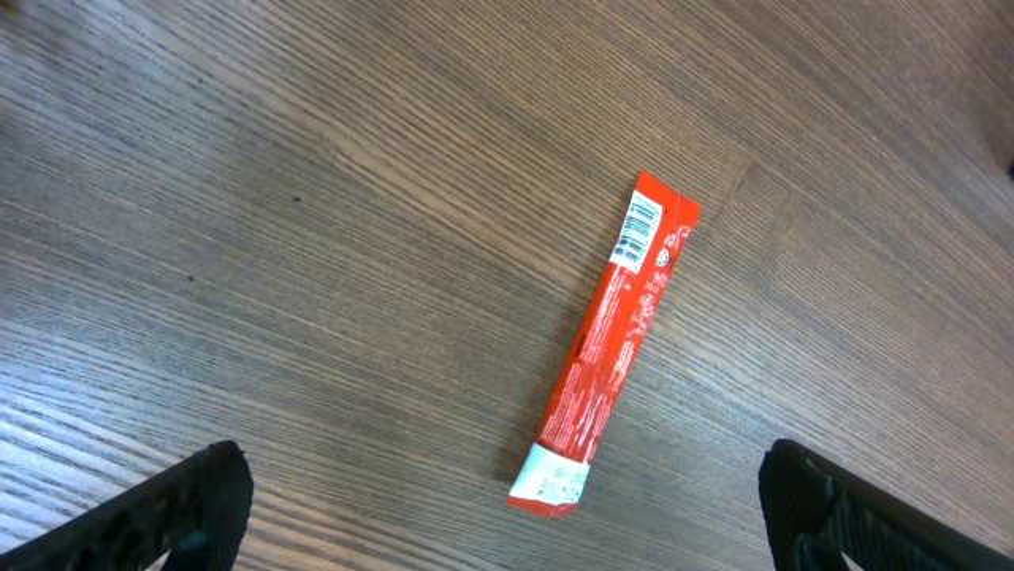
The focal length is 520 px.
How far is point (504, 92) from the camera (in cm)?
20.3
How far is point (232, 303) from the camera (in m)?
0.187
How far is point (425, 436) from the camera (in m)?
0.216
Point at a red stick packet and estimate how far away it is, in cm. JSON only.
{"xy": [663, 213], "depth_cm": 22.9}
